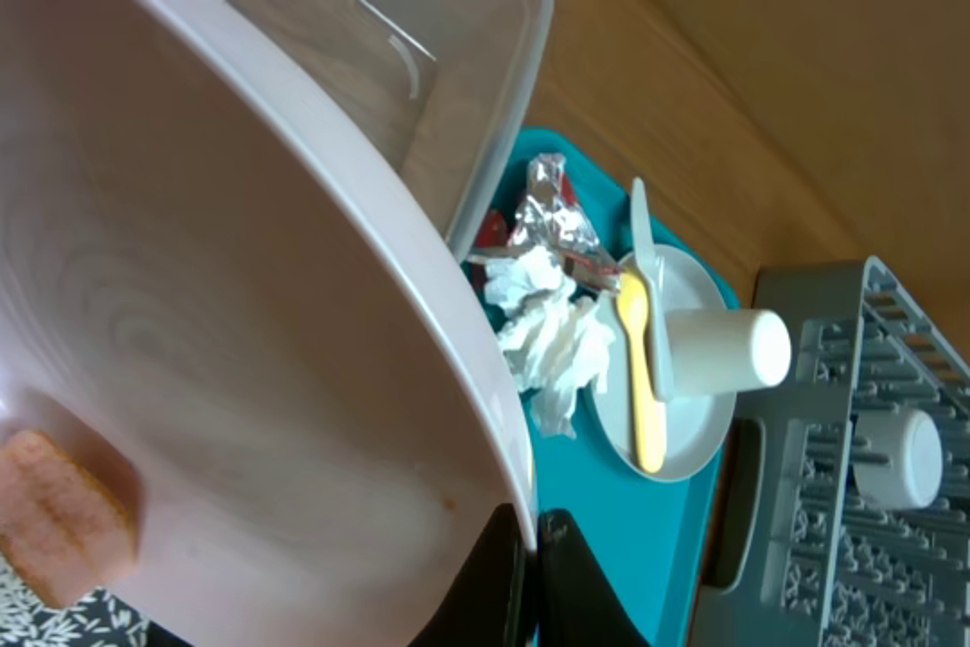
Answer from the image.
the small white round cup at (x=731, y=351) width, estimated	62 millimeters.
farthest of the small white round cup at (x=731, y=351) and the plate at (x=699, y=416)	The plate.
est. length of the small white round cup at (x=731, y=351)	90 millimeters.
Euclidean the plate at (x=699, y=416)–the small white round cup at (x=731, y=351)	93 millimeters.
